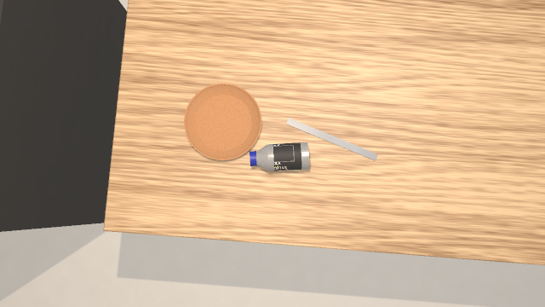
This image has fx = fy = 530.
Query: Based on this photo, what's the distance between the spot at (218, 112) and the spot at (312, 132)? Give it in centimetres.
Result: Around 20.1 cm.
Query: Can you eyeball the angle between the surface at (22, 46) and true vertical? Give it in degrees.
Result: Around 0°.
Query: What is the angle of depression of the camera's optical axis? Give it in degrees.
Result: Around 84°.
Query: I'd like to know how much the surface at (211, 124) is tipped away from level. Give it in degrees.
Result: Around 0°.
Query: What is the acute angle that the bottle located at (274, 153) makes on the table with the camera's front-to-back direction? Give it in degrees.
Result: Around 87°.
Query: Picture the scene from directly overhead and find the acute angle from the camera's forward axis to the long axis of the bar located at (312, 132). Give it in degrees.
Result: Around 67°.
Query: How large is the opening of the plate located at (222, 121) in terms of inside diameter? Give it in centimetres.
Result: Around 15.4 cm.
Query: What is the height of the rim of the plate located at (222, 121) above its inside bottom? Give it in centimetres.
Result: Around 1.3 cm.
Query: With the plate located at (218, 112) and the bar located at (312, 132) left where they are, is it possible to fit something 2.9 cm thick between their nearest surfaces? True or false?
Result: True.
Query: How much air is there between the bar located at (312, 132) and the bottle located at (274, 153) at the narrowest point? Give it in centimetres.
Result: Around 2.7 cm.
